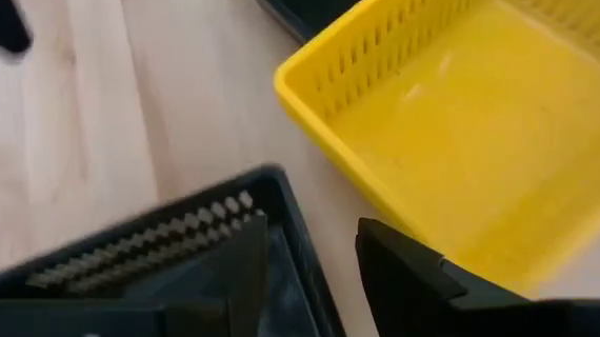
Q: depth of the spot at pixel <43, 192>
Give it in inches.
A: 8.8 inches
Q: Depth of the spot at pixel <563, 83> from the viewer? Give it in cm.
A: 19.2 centimetres
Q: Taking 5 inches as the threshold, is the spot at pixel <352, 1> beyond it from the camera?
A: yes
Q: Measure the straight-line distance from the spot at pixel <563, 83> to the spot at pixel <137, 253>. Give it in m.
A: 0.246 metres
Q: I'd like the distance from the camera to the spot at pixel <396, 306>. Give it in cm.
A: 7.9 centimetres
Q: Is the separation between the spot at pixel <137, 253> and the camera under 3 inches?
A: no
